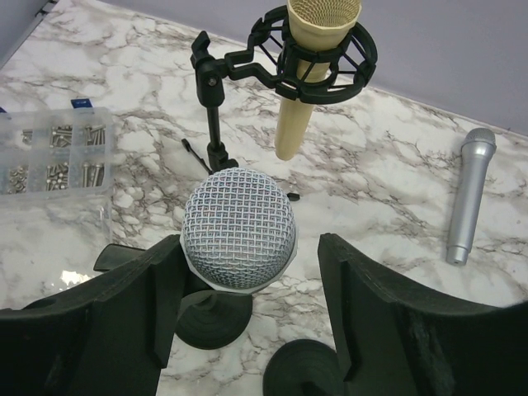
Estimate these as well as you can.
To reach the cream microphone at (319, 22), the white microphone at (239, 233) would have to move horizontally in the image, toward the right.
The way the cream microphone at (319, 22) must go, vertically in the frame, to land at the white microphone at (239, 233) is down.
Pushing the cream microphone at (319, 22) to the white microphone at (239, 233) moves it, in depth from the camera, closer
